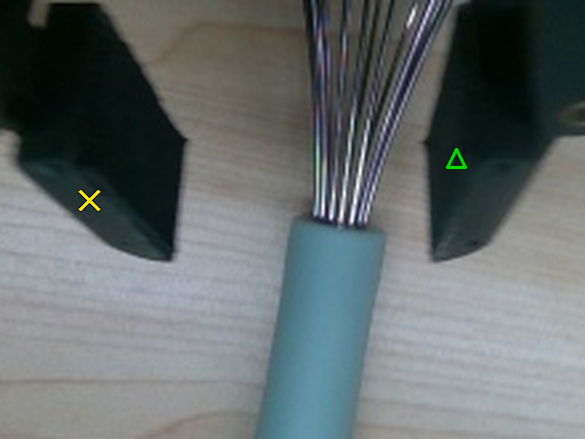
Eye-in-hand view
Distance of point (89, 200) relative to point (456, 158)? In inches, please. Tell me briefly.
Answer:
A string stretched from point (456, 158) to point (89, 200) would measure 2.0 inches.
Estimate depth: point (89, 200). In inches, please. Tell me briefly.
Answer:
Point (89, 200) appears at a camera distance of 3.2 inches.
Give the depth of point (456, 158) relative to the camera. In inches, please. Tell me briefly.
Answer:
Along the camera's viewing axis, point (456, 158) is 3.1 inches out.
